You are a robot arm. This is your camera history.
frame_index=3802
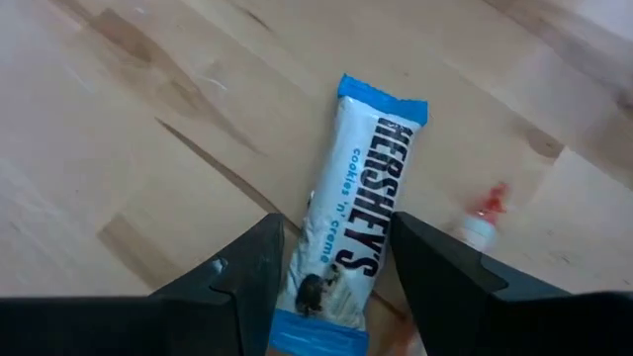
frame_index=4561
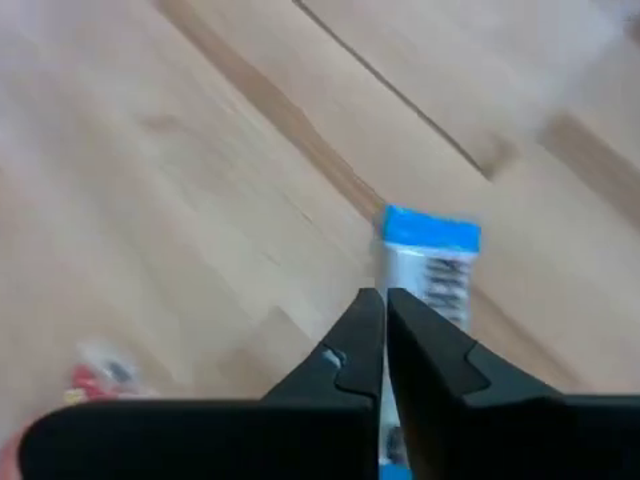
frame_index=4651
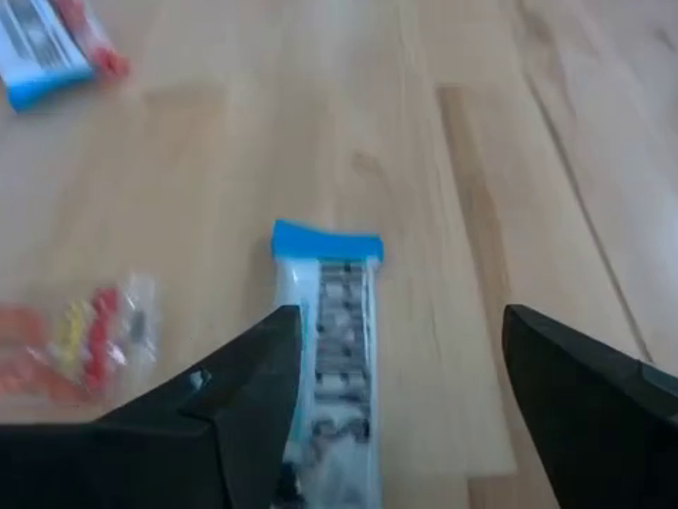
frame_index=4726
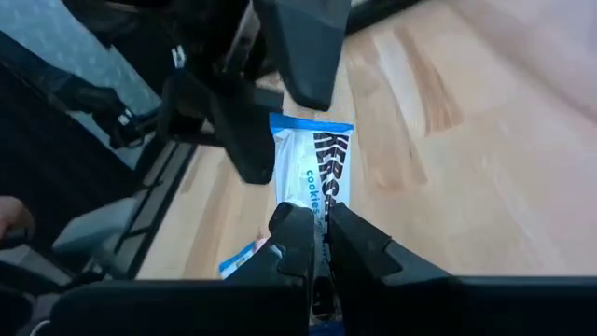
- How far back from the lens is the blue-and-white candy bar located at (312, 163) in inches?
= 4.3
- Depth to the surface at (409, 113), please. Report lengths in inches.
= 10.5
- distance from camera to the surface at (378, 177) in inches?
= 9.1
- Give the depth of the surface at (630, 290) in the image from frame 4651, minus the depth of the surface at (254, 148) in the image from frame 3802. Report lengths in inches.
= 0.9
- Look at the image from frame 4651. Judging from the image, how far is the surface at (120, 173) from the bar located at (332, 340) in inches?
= 4.0
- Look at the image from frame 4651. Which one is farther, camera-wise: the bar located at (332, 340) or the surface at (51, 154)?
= surface at (51, 154)
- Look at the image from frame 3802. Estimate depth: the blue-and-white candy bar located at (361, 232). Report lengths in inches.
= 4.0
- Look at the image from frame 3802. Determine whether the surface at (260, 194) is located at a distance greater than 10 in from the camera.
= nope
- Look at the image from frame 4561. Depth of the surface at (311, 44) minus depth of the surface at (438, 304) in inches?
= 1.2
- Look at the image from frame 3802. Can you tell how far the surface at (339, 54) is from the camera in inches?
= 5.0
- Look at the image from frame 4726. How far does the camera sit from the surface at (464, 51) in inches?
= 11.5
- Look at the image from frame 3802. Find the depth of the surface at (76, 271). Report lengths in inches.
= 4.2
